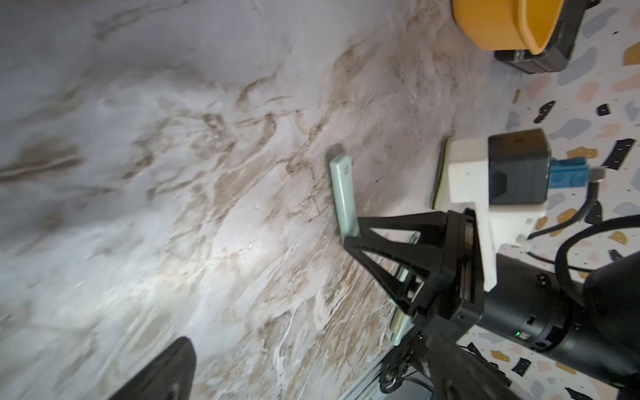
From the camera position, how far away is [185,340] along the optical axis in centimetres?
9.1

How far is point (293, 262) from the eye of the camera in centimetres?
20.4

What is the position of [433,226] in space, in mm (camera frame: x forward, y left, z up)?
(211, -95, -22)

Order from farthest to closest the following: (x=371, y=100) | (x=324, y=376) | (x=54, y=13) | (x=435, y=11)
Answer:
(x=324, y=376)
(x=435, y=11)
(x=371, y=100)
(x=54, y=13)

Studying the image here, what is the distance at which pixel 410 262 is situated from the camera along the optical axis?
0.19 metres

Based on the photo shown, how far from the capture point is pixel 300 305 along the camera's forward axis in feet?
0.74

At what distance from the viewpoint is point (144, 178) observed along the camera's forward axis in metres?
0.12

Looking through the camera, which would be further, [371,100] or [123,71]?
[371,100]

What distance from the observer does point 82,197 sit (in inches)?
4.08

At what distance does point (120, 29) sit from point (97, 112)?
0.108ft

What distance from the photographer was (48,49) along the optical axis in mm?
88

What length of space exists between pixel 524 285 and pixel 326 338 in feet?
0.62

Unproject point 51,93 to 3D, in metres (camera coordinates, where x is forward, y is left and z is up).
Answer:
(0.091, 0.102, 0.038)

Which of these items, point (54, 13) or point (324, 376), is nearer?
point (54, 13)

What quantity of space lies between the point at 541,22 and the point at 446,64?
0.12m

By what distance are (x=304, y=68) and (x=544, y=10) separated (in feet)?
1.07

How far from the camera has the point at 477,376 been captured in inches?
2.77

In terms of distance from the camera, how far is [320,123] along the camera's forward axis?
185 millimetres

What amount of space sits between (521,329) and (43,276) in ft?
0.91

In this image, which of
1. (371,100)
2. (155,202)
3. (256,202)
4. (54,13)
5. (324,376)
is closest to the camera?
(54,13)

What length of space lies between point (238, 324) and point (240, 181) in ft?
0.34

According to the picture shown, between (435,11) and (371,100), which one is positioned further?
(435,11)

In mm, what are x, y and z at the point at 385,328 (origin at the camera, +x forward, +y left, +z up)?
(379, -100, -186)
